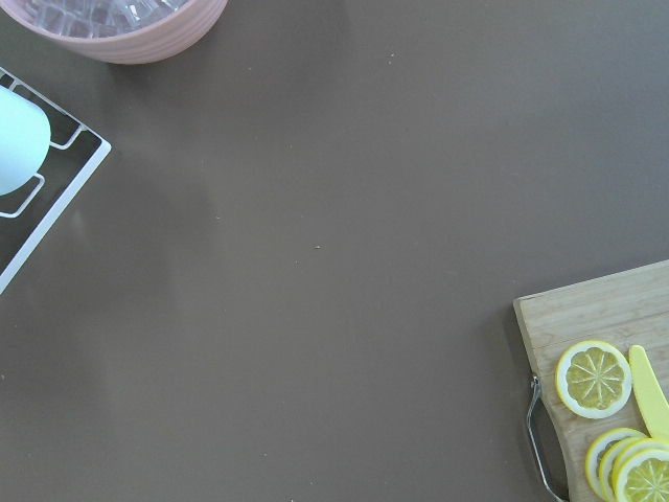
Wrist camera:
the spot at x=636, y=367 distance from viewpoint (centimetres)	37.4
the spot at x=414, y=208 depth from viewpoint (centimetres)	41.8
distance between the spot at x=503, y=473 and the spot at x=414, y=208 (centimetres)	22.6
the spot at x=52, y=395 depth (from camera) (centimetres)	40.7
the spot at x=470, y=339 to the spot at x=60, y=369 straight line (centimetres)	34.6
